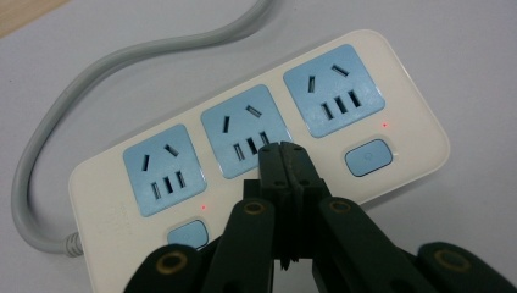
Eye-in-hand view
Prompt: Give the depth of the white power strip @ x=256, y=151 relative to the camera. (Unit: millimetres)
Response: 115 mm

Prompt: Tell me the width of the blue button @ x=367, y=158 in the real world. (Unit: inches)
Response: 0.4 in

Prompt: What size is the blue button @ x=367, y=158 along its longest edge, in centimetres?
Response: 1.8 cm

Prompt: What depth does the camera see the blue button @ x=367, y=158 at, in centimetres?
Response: 10.8 cm

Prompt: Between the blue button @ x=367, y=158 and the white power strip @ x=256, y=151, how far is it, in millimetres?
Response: 46 mm

